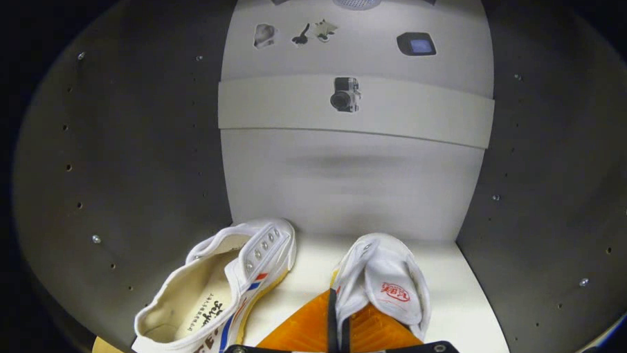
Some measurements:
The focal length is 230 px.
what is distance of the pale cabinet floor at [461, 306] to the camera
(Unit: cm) 15.0 cm
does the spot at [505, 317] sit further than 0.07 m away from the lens yes
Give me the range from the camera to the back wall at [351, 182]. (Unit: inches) 10.3 in
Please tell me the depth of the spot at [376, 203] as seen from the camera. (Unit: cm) 26.4 cm
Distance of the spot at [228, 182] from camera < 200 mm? no
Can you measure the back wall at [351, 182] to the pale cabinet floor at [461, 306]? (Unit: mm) 202 mm
